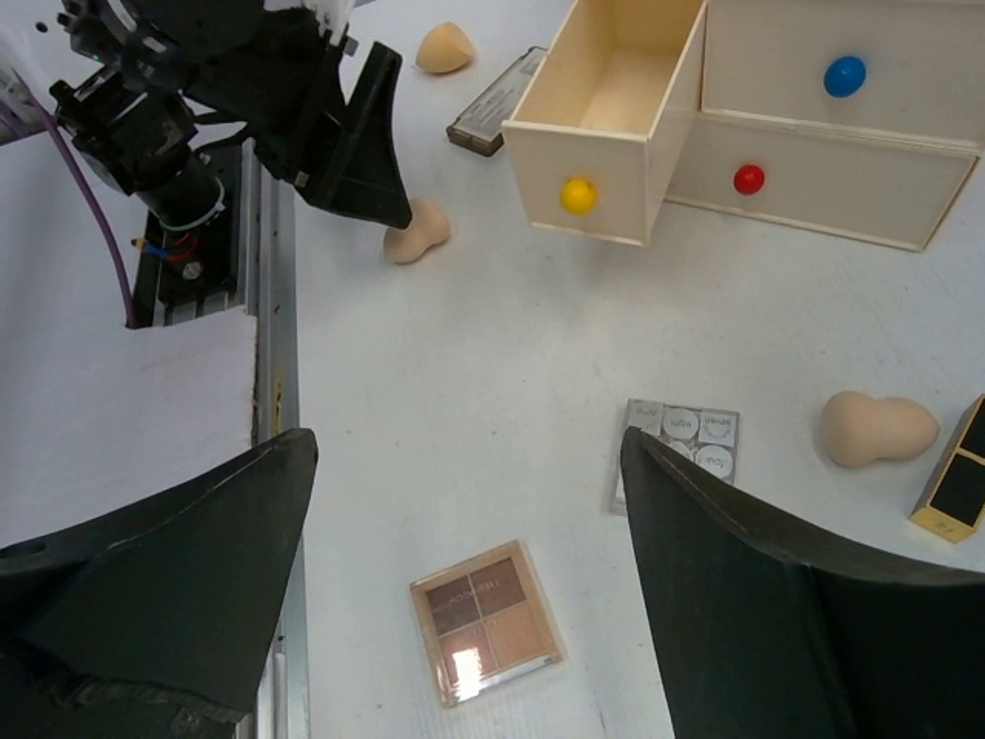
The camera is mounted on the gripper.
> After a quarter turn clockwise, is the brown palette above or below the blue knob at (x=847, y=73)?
above
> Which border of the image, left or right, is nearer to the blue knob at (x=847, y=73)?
right
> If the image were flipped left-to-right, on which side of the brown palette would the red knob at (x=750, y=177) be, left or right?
left
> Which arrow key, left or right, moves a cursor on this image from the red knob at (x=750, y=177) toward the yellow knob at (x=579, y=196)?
left
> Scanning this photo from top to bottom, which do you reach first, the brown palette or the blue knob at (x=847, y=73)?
the blue knob
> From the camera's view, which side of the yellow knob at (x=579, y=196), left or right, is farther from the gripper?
right
